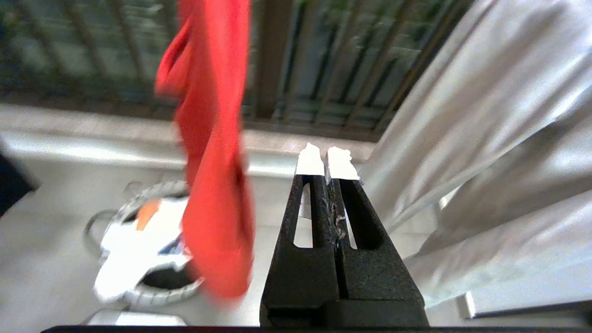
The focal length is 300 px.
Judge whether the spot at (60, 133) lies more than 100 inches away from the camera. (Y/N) N
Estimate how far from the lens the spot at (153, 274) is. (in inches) It's roughly 33.9 inches from the lens.
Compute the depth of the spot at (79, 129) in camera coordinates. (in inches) About 40.9 inches.
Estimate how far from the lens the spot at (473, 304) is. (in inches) That's 43.0 inches.
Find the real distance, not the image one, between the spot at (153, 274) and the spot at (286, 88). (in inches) approx 27.8 inches
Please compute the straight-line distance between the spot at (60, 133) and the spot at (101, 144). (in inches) Somewhere around 5.2 inches.
